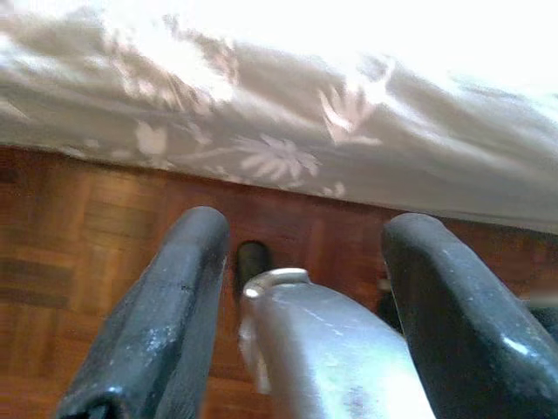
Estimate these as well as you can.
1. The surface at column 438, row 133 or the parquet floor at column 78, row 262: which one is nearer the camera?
the surface at column 438, row 133
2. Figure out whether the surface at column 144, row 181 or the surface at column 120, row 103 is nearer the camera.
the surface at column 120, row 103
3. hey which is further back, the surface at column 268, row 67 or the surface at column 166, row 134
the surface at column 166, row 134
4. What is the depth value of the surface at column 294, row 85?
roughly 238 mm
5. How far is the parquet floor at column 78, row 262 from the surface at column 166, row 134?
roughly 445 mm
